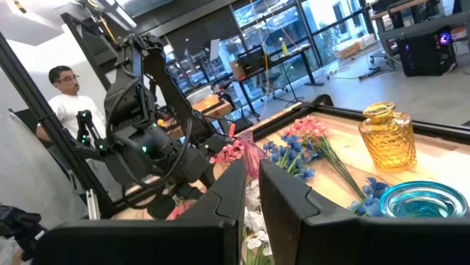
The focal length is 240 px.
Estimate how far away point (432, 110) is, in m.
2.04
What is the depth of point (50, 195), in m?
2.97
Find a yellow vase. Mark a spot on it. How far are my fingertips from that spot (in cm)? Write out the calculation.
Where the fingertips would meet: at (256, 170), depth ~ 10.9 cm
Yellow vase: at (385, 129), depth ~ 35.3 cm
Forward = object depth - fingertip depth = 35.3 - 10.9 = 24.4 cm
Right of the fingertips ~ 21.7 cm
Down from the fingertips ~ -1.9 cm
Straight-line distance = sqrt(forward**2 + right**2 + down**2) = sqrt(24.4**2 + 21.7**2 + (-1.9)**2) = 32.7 cm
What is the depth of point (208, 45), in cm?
464.5
